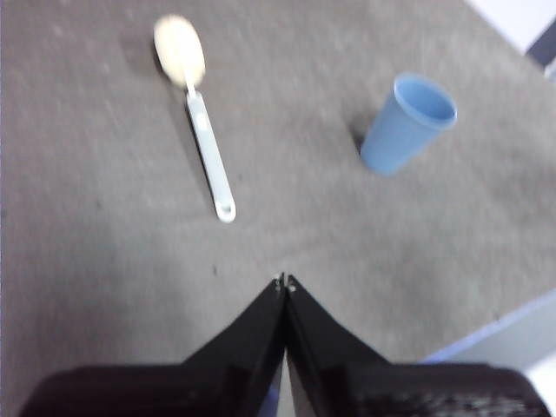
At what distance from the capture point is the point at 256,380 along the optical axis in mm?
81

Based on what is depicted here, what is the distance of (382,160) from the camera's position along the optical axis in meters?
0.509

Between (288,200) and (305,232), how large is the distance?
43 mm

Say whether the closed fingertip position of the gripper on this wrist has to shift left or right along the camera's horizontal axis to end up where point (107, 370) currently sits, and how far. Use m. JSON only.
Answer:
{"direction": "left", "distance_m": 0.025}

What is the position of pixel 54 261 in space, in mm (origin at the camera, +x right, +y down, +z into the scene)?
(-186, 43, 321)

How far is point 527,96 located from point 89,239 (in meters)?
0.844

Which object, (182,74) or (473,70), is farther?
(473,70)

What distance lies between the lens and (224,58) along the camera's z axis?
0.547m

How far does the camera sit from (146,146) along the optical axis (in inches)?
16.43

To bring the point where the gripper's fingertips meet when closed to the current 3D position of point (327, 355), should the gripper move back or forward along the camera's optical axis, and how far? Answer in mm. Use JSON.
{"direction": "back", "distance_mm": 51}

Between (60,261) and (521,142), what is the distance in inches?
28.11

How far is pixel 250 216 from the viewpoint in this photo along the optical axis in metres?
0.411

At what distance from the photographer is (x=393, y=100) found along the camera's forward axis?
46.4 centimetres

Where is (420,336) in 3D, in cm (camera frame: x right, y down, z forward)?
(13.7, 12.9, 39.9)

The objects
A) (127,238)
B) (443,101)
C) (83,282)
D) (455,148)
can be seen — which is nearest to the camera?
(83,282)

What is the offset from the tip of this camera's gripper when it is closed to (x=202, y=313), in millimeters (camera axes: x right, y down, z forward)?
(-70, 62, 205)

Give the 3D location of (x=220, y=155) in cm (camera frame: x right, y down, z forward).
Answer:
(-7.3, -6.1, 44.5)

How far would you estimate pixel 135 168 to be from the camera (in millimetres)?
398

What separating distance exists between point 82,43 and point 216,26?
19.3cm

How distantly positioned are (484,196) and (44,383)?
23.75 inches

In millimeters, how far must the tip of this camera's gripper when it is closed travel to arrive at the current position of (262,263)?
253

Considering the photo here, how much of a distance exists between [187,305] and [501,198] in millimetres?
476

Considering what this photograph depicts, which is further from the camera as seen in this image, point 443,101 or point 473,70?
point 473,70

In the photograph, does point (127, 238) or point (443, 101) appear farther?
point (443, 101)

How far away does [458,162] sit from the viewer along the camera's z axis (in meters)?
0.592

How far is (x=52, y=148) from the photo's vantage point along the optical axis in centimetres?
37.8

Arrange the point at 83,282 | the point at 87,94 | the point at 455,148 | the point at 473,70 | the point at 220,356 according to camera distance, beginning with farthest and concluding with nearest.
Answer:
the point at 473,70
the point at 455,148
the point at 87,94
the point at 83,282
the point at 220,356
